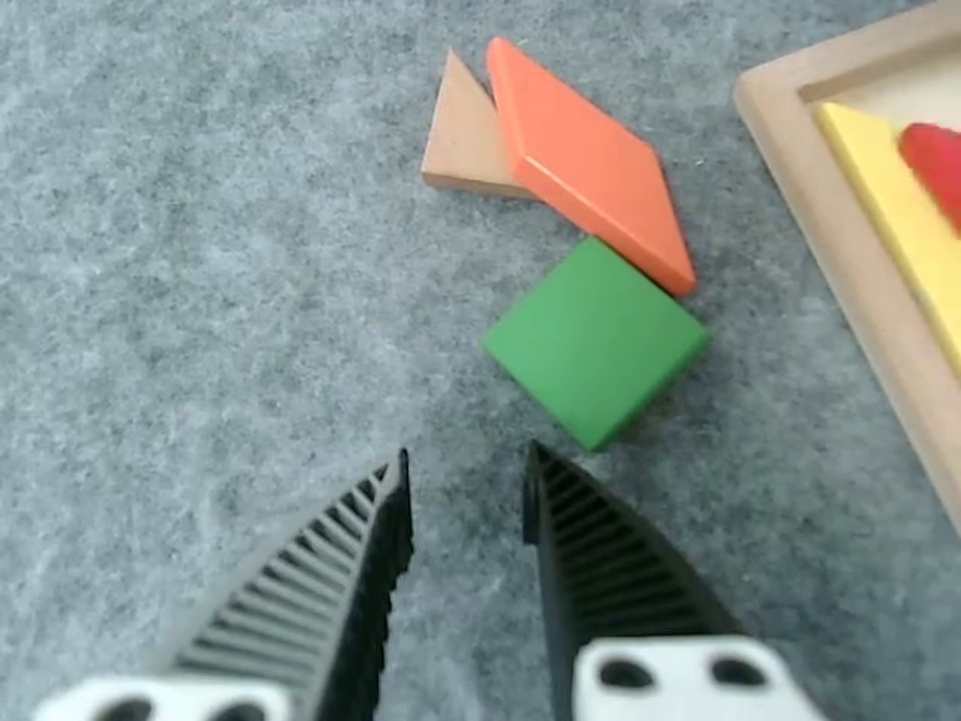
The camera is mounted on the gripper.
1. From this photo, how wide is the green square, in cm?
3.4 cm
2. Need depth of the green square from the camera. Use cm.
13.9 cm
